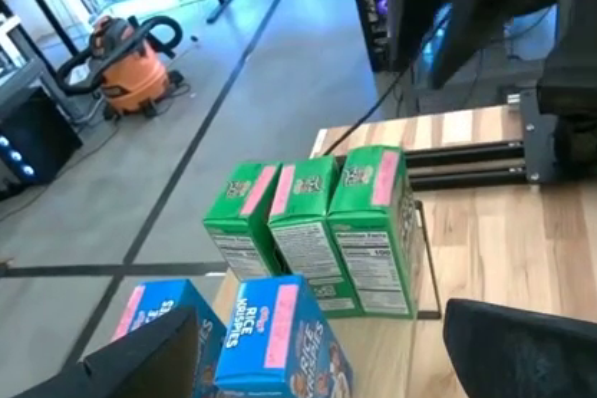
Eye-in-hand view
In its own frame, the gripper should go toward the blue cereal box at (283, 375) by 0.3 inches to the left and 3.7 inches down.
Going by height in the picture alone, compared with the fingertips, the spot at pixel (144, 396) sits lower.
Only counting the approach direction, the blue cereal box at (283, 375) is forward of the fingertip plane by 4.3 inches.
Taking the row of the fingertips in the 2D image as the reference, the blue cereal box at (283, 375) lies below it.
